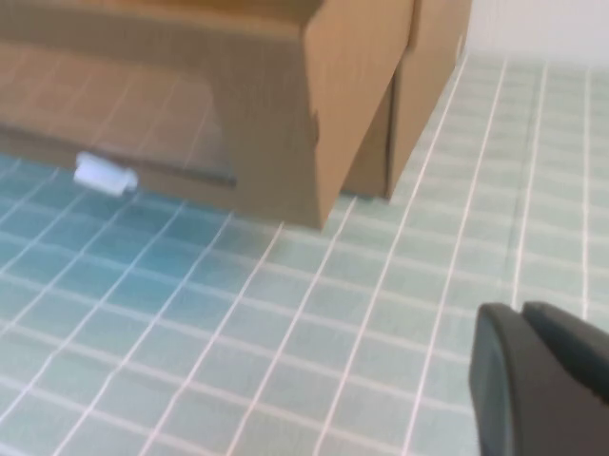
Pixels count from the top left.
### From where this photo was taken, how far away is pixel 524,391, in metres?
0.075 m

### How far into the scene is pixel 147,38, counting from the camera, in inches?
9.7 in

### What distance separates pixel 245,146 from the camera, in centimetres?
28.1 cm

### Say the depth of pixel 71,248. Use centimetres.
49.1 cm

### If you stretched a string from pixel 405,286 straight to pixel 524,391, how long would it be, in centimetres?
37.3 cm

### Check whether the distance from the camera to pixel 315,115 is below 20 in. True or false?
true

